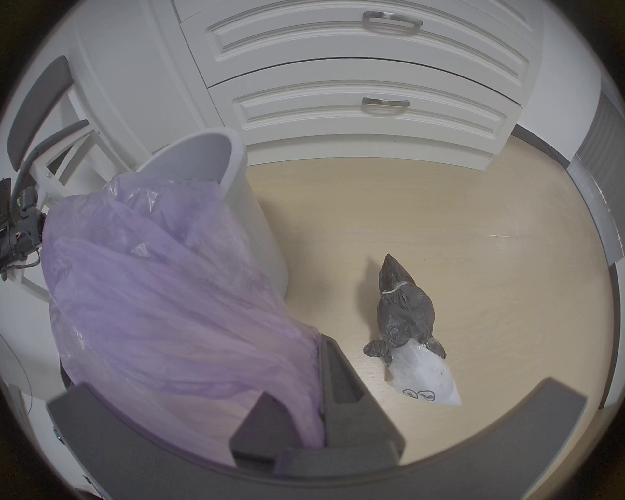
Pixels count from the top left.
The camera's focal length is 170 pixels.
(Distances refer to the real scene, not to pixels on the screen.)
[request] distance between pixel column 413, row 329 and pixel column 215, row 150? Round it.
[reply] 12 inches
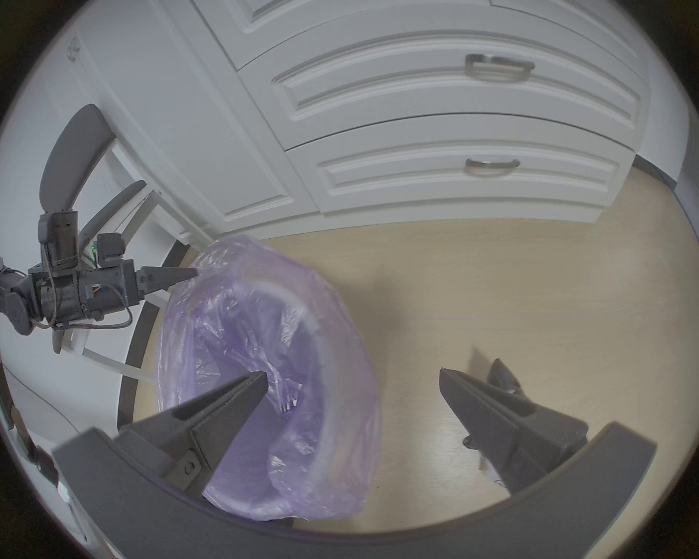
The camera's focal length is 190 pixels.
[request] distance between pixel column 498, row 214 and pixel column 475, row 190? Round it.
[reply] 5 inches
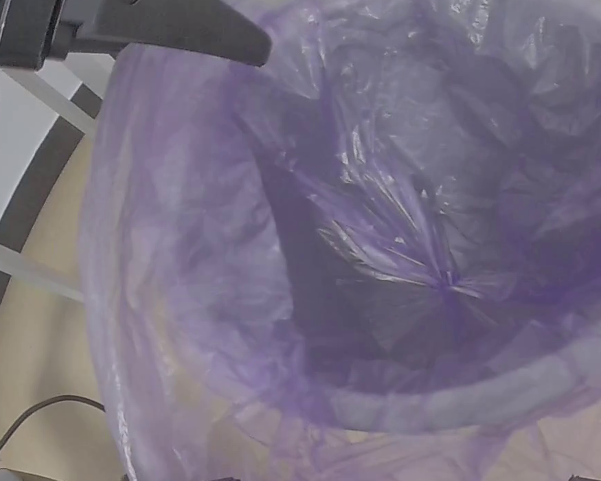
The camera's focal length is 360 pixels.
[request] distance between pixel column 348, row 73 and pixel column 145, row 29? Round it.
[reply] 6 inches
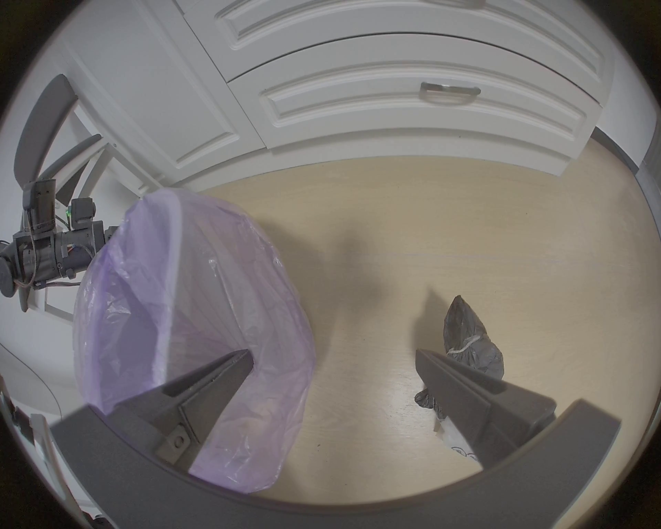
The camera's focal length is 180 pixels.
[request] distance between pixel column 321, row 293 and pixel column 276, row 168? Round it.
[reply] 15 inches
